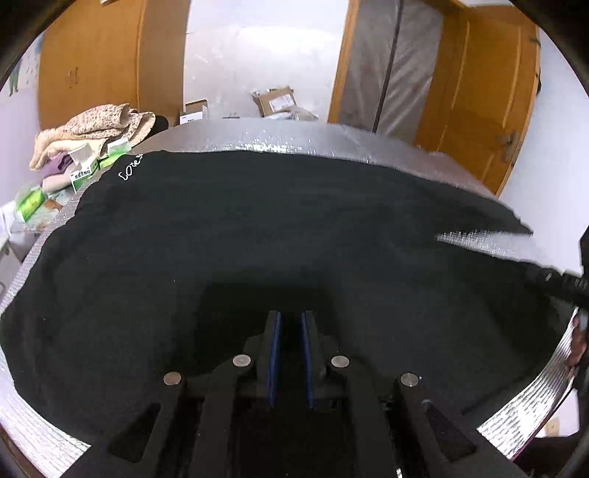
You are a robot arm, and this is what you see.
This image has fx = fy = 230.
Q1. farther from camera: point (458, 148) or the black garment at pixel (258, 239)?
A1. It's point (458, 148).

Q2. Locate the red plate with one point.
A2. This photo doesn't show any red plate.

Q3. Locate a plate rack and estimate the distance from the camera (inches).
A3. I can't spot any plate rack.

